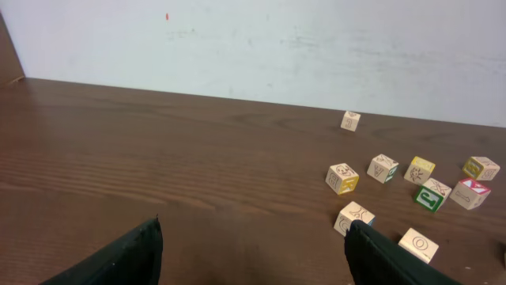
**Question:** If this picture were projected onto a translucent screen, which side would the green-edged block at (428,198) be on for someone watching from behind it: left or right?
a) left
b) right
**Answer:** a)

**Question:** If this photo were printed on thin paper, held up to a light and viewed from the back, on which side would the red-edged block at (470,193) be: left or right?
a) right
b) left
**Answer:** b)

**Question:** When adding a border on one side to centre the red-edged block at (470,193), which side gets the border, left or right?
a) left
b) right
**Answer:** b)

